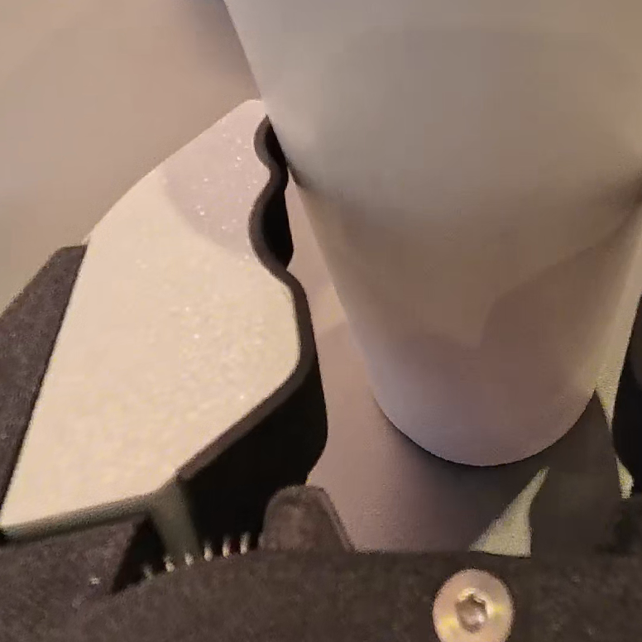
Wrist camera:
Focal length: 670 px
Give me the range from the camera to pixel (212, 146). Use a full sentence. The distance between the camera and pixel (212, 146) comes out to 4.4 in.
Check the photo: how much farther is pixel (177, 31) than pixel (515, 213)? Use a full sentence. The additional distance from the camera to pixel (177, 31), beyond pixel (515, 213), is 9.0 in.
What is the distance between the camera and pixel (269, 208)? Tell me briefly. The camera is separated from pixel (269, 208) by 4.0 in.
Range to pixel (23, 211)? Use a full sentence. The distance between the camera and pixel (23, 211) comes out to 11.1 in.
